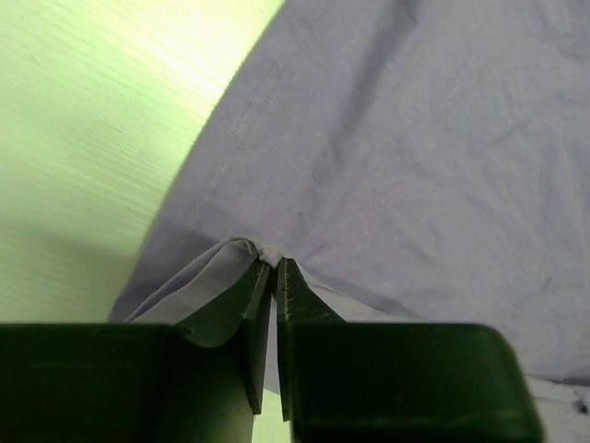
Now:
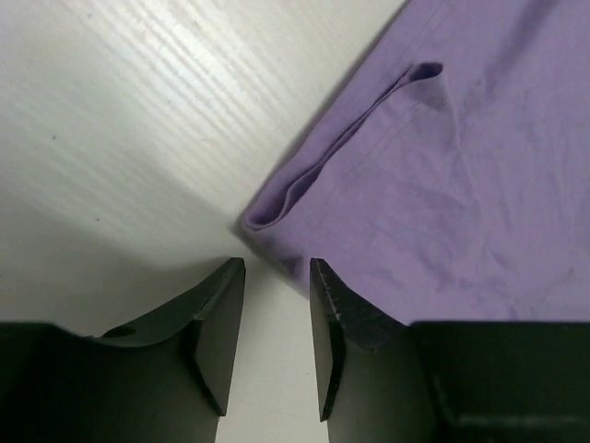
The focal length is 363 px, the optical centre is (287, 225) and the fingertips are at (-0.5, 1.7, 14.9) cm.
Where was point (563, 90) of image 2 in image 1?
[454, 119]
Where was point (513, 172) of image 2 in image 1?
[411, 211]
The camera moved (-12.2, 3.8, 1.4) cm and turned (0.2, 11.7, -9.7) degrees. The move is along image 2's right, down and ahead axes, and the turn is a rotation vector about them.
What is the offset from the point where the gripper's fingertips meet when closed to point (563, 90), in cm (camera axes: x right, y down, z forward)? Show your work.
Same point in image 1: (454, 119)
Lens distortion: small
Without the rotation = (454, 119) rotated by (-0.2, -11.7, 9.7) degrees = (385, 149)
Disparity in x = 385 − 563 = -178 px
Pixels from centre = 385 − 287 = 98 px
Depth = (focal length × move right − pixels from centre × move ahead) ÷ disparity = (363 × (-12.2) − 98 × 1.4) ÷ (-178) = (-4428.6 − 137.2) ÷ (-178) = -4565.8 ÷ (-178) = 25.7 cm
Right of the camera ≈ 19.8 cm
Down from the camera ≈ -9.6 cm
Offset = (right, down, depth) − fingertips = (19.8, -9.6, 25.7) − (-0.5, 1.7, 14.9) = (20.3, -11.3, 10.8) cm
Between the fingers? no
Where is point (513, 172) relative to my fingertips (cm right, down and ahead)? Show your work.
Same point in image 1: (411, 211)
Lens distortion: small
Without the rotation = (411, 211) rotated by (-0.2, -11.7, 9.7) degrees = (333, 227)
Disparity in x = 333 − 513 = -180 px
Pixels from centre = 333 − 287 = 46 px
Depth = (focal length × move right − pixels from centre × move ahead) ÷ disparity = (363 × (-12.2) − 46 × 1.4) ÷ (-180) = (-4428.6 − 64.4) ÷ (-180) = -4493 ÷ (-180) = 25.0 cm
Right of the camera = (x − centre x) × depth ÷ focal length = (513 − 287) × 25.0 ÷ 363 = 15.6 cm
Down from the camera = (y − centre y) × depth ÷ focal length = (172 − 225) × 25.0 ÷ 363 = -3.7 cm
Offset = (right, down, depth) − fingertips = (15.6, -3.7, 25.0) − (-0.5, 1.7, 14.9) = (16.1, -5.4, 10.1) cm
Between the fingers? no
